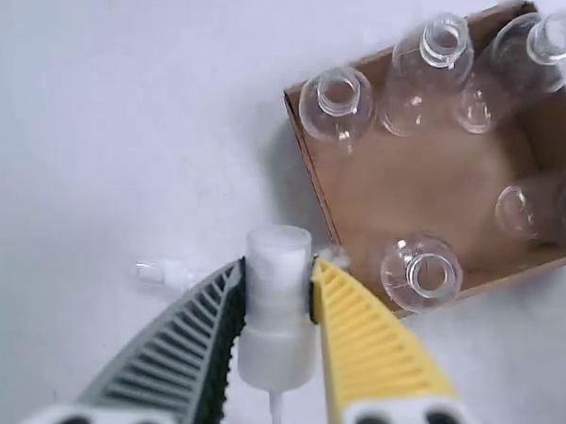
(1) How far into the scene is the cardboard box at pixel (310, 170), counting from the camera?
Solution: Approx. 0.264 m
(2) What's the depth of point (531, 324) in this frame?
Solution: Approx. 0.297 m
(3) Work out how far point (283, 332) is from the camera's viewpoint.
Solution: Approx. 0.127 m
